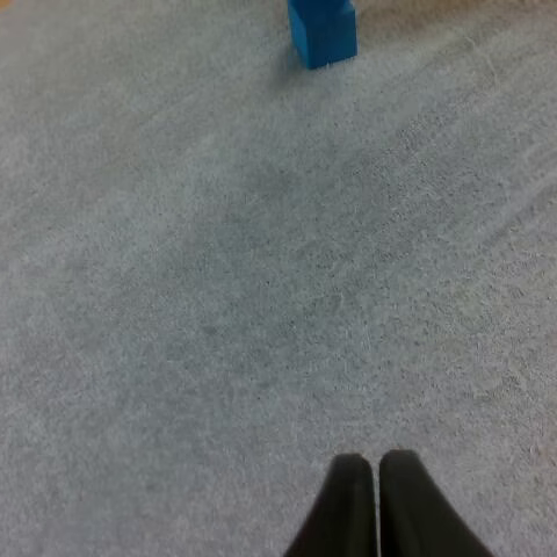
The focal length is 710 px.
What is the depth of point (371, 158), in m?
0.479
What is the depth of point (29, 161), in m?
0.497
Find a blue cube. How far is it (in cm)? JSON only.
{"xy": [323, 31], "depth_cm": 50.5}
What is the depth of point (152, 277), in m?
0.439
